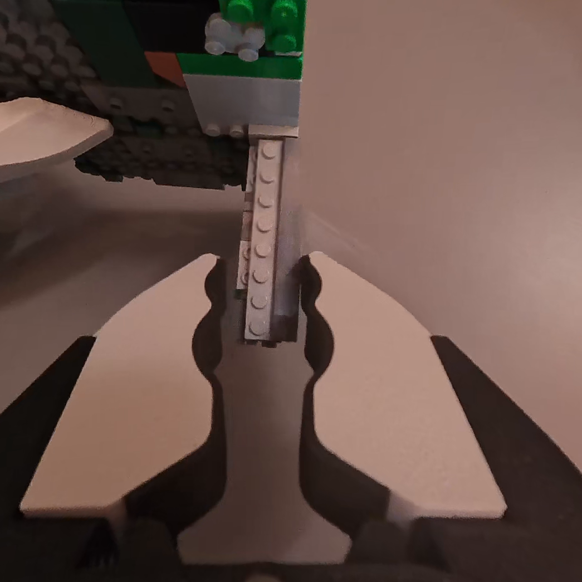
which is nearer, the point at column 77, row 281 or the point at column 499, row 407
Of the point at column 77, row 281 and the point at column 499, row 407, nearest the camera position is the point at column 499, row 407.
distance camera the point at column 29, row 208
The point at column 29, row 208 appears at a camera distance of 0.255 metres.
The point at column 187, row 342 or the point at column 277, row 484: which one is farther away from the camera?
Checking the point at column 187, row 342 against the point at column 277, row 484, the farther from the camera turns out to be the point at column 277, row 484.
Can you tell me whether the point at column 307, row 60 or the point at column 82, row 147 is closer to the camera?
Between the point at column 82, row 147 and the point at column 307, row 60, the nearer to the camera turns out to be the point at column 82, row 147.
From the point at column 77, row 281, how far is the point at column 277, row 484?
The segment joining the point at column 77, row 281 and the point at column 277, row 484 has a length of 0.153 metres.
